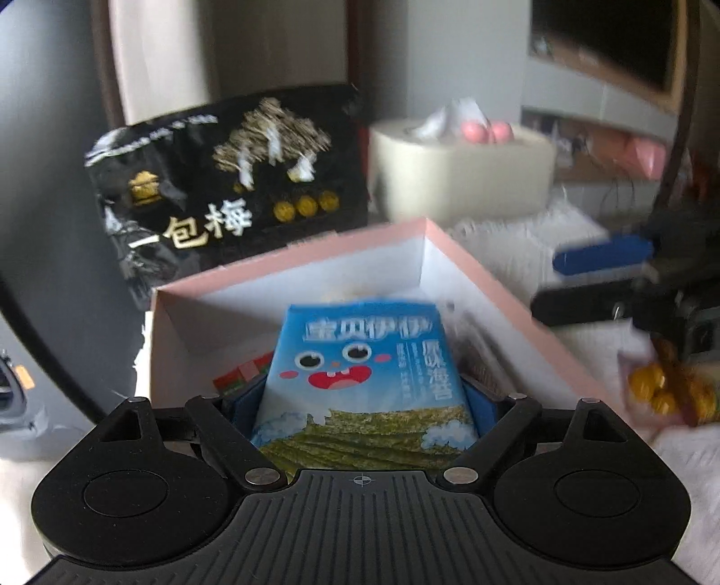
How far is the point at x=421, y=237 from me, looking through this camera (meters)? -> 0.240 meters.
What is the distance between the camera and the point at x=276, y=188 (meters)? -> 0.269 meters.
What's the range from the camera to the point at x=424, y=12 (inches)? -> 25.8 inches.
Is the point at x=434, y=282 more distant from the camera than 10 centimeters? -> Yep.
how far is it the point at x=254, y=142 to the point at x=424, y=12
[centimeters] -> 80.9 centimeters.
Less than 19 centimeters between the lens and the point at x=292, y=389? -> Yep.
